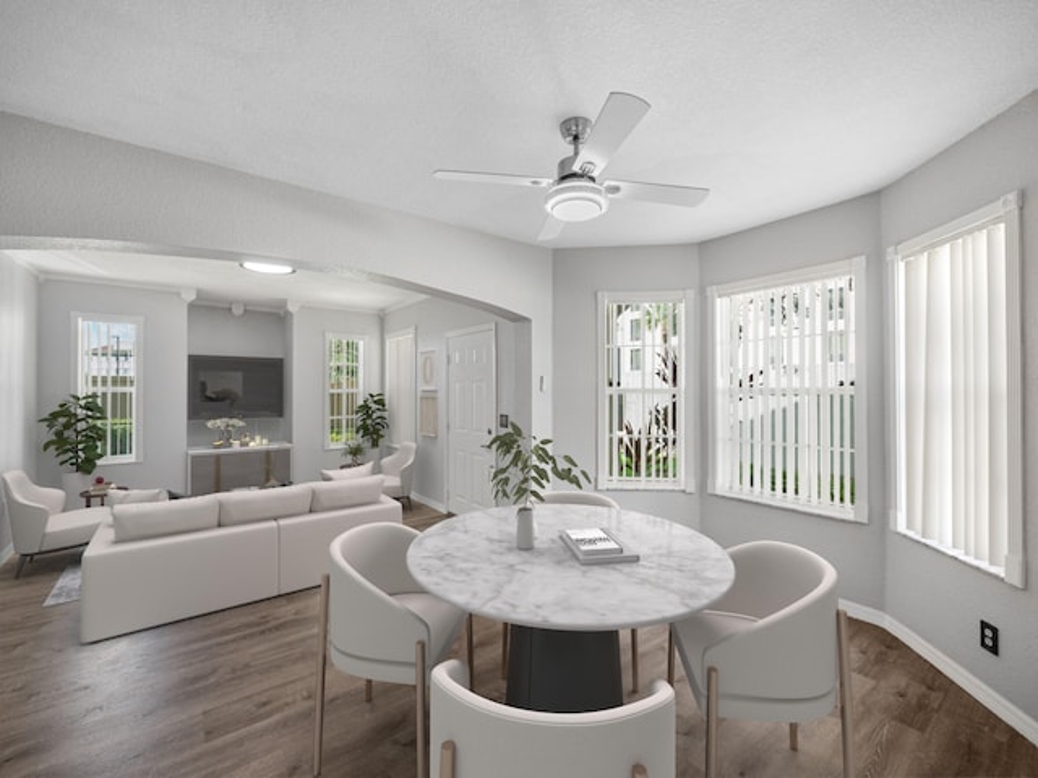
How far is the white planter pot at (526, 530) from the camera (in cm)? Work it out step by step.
Edges: (525, 504), (525, 551)
Actual size ≈ 18.6 cm
Apparent size = 551 − 504 = 47 px
Focal length ≈ 470 px
Depth = focal length × actual size ÷ apparent size = 470 × 18.6 ÷ 47 = 186.0 cm
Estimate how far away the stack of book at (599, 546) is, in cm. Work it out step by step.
Edges: (560, 533), (638, 560)
Actual size ≈ 31.5 cm
Apparent size = √((638 − 560)² + (560 − 533)²) = 83 px
Depth = focal length × actual size ÷ apparent size = 470 × 31.5 ÷ 83 = 178.4 cm
